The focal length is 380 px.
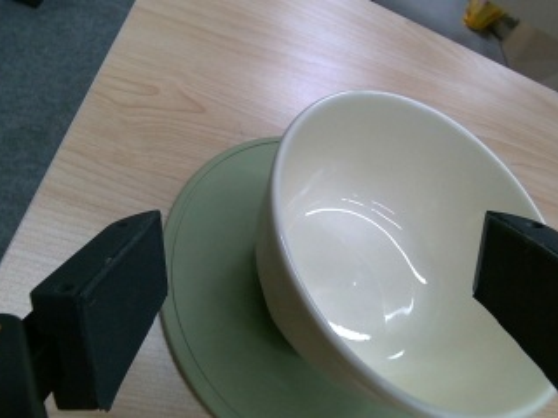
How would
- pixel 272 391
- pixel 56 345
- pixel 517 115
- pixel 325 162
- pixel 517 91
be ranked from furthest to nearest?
pixel 517 91 → pixel 517 115 → pixel 325 162 → pixel 272 391 → pixel 56 345

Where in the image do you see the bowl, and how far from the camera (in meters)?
(389, 251), 0.188 meters

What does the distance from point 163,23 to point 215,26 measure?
33mm

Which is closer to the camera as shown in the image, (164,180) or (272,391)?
(272,391)

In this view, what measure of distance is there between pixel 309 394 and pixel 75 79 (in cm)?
100.7

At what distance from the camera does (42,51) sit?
0.93 metres

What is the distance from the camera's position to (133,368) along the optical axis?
0.14 m

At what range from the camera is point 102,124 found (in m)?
0.18

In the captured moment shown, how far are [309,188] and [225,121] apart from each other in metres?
0.07

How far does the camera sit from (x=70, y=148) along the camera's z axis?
0.548 ft

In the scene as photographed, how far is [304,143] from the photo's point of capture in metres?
0.15

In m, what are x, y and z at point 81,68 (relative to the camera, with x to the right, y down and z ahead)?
(-0.491, -0.349, 0.947)

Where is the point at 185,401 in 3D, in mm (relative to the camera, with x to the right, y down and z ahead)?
(-34, 70, 137)

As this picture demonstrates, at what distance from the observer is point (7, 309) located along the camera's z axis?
0.13m

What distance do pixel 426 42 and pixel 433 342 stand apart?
0.28m

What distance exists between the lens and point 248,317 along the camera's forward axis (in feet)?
0.51

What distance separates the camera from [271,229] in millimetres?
111

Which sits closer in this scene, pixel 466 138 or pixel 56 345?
pixel 56 345
